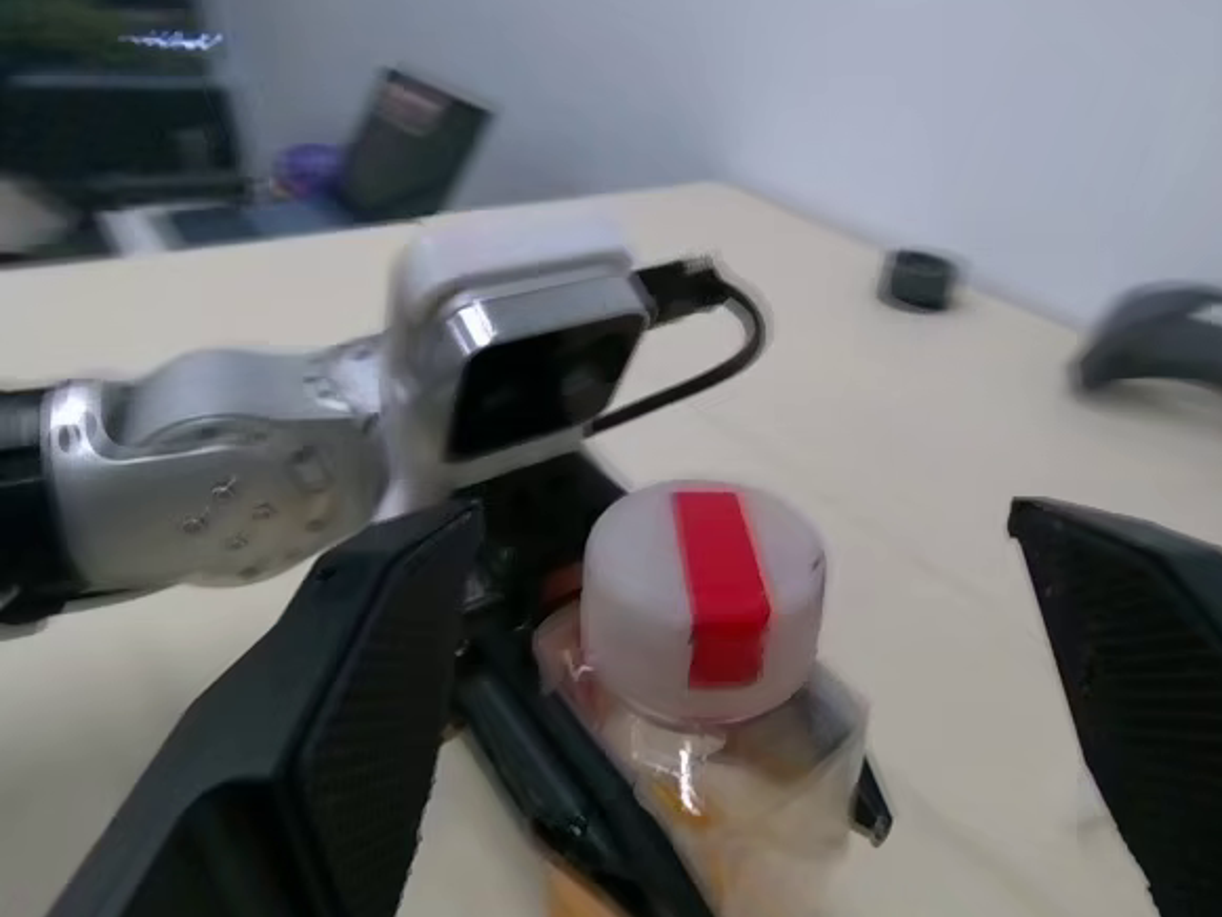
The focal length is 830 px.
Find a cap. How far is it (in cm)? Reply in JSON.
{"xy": [703, 571], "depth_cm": 12.5}
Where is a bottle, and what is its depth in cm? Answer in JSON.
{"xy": [684, 650], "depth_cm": 12.1}
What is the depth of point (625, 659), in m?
0.13
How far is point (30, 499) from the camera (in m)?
0.20
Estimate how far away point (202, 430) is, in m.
0.21
